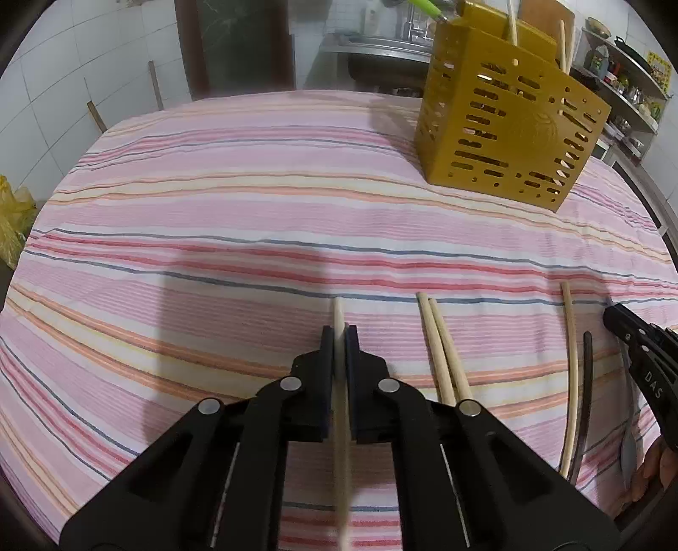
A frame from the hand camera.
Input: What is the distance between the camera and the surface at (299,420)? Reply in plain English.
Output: The camera is 65 millimetres from the surface at (299,420).
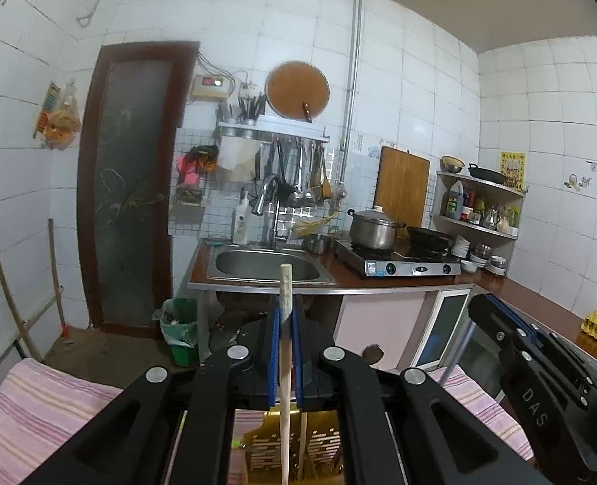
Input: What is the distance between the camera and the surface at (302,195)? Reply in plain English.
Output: The camera is 1352 millimetres from the surface at (302,195).
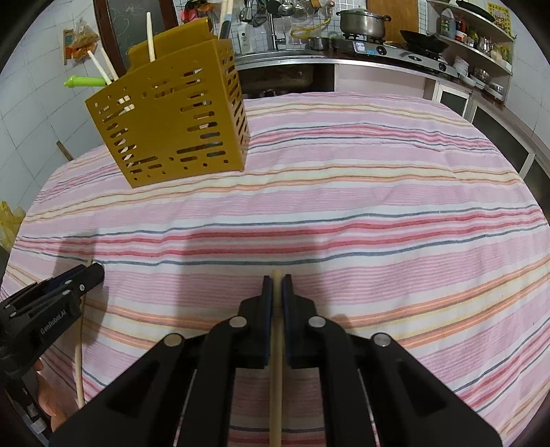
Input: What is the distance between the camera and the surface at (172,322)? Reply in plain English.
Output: The camera is 116 millimetres from the surface at (172,322).
